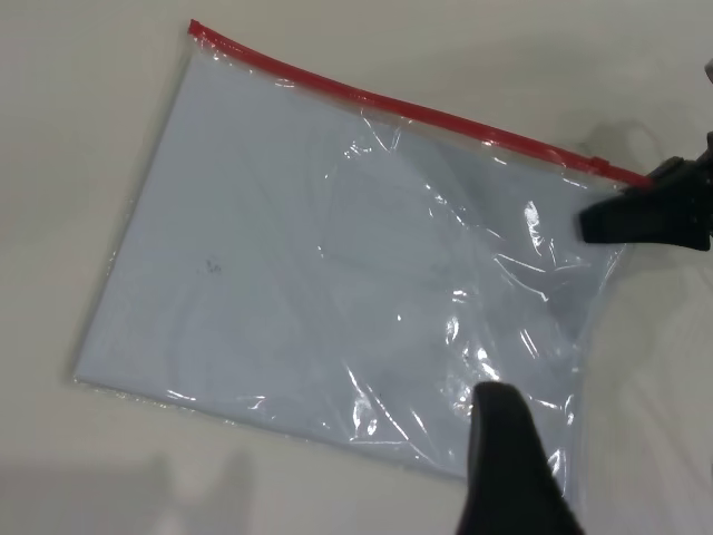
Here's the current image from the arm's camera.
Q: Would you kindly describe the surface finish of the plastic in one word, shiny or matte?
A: Shiny
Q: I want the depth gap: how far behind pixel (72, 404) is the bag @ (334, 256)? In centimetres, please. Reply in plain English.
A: Around 6.7 centimeters, I think.
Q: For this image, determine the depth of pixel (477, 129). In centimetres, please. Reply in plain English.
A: Its depth is about 44.9 centimeters.
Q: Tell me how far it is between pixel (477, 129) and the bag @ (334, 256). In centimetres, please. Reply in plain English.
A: ~12.8 centimeters
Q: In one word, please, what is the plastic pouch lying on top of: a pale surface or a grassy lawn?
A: Surface
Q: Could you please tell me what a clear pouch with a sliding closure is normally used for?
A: It is normally used for storing and protecting items such as papers or small belongings.
